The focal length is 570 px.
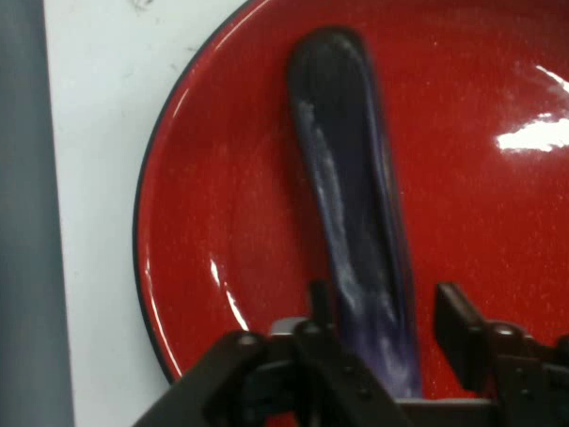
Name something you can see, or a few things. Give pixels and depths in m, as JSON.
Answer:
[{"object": "eggplant", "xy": [348, 170], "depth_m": 0.241}, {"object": "red plate", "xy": [221, 218], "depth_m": 0.256}]

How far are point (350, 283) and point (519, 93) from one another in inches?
4.31

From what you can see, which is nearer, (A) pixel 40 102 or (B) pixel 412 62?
(B) pixel 412 62

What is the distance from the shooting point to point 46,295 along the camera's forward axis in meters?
0.274

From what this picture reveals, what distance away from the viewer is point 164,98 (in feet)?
0.926

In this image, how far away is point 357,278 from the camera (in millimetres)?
231

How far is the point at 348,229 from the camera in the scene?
236 mm

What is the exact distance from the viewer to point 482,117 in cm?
24.6

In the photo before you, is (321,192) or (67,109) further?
(67,109)

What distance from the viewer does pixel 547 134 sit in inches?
9.40

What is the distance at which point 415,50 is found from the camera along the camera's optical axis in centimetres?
25.8

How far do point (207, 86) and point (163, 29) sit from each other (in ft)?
0.212

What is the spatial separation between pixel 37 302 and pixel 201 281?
0.289ft

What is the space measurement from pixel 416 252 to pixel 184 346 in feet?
0.335

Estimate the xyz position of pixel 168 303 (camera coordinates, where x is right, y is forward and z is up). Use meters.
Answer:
(-0.047, 0.231, -0.036)

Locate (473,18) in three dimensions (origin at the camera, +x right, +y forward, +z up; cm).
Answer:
(8.3, 25.2, 8.6)

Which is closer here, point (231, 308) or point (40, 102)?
point (231, 308)

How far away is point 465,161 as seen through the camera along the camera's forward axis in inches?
9.58
